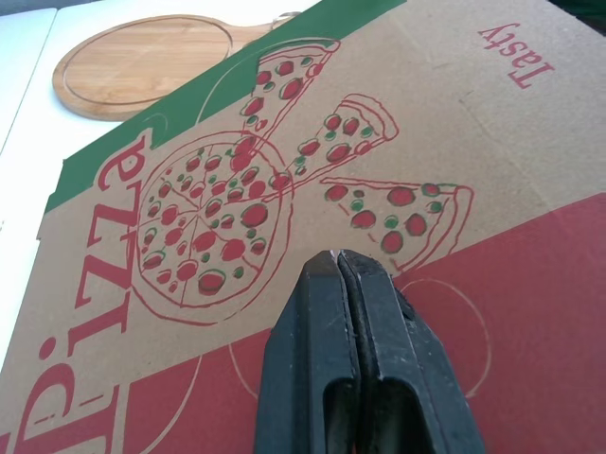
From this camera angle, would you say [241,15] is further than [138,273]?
Yes

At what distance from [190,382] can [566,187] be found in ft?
0.381

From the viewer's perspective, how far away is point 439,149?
11.4cm

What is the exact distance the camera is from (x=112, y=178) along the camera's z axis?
0.658 ft

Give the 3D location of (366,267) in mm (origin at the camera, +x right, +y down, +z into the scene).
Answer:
(15, 10, 89)

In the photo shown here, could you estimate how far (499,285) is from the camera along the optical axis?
0.086m

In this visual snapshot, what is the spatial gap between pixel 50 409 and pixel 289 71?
0.169 metres

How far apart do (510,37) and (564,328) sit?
0.101 metres

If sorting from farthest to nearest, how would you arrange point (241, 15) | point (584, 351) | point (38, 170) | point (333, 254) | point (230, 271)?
point (241, 15) → point (38, 170) → point (230, 271) → point (333, 254) → point (584, 351)

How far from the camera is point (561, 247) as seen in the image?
0.277 ft

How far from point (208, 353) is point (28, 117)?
385mm

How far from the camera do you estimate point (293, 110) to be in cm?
16.0

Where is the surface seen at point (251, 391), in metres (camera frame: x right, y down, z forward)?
(-0.014, 0.045, 0.101)

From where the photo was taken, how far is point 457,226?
9.8cm

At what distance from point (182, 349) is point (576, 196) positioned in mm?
119

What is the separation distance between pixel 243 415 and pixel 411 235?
6.7cm

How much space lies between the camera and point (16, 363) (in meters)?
0.155

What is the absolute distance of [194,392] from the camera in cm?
10.9

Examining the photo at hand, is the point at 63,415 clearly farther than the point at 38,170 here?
No

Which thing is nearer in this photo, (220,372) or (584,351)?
(584,351)

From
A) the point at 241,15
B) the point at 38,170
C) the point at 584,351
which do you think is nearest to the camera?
the point at 584,351

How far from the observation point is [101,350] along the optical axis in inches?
5.38

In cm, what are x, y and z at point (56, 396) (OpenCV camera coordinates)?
(-9.1, 6.3, 13.5)
